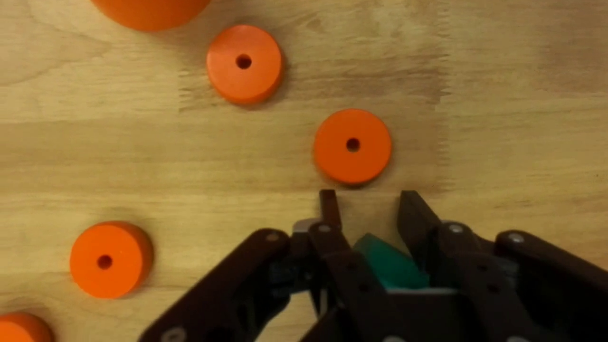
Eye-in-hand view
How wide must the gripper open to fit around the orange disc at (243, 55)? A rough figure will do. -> Somewhere near 4cm.
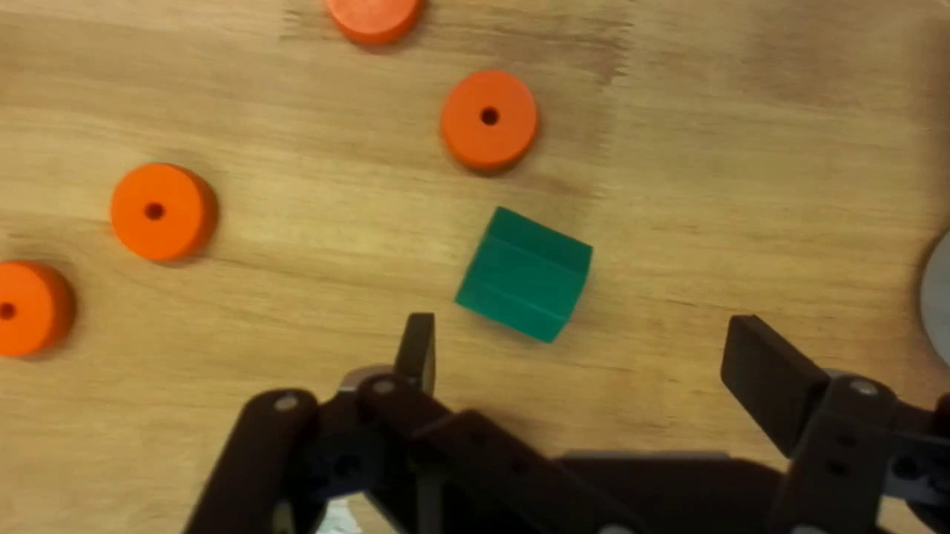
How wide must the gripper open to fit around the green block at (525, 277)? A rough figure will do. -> Somewhere near 4cm.
